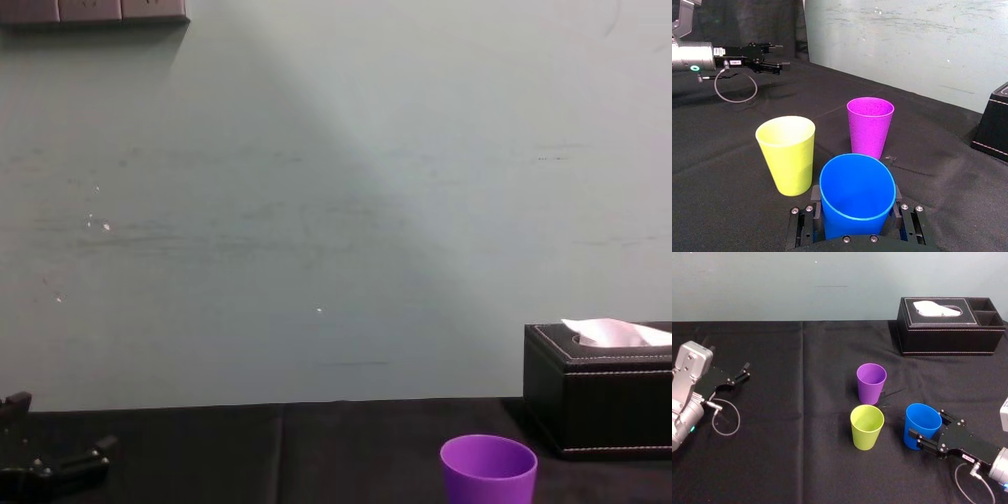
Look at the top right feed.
Of the spot at column 856, row 192 and the spot at column 845, row 69, nearest the camera position is the spot at column 856, row 192.
The vector from the spot at column 725, row 142 to the blue cup @ column 855, row 181 has a length of ten inches.
From the camera's viewpoint, the farther of the blue cup @ column 855, row 181 and the spot at column 725, row 142 is the spot at column 725, row 142.
Between the spot at column 734, row 63 and the spot at column 714, row 203, the nearer to the camera turns out to be the spot at column 714, row 203.
From the look of it, the spot at column 838, row 136 is fourteen inches from the camera.
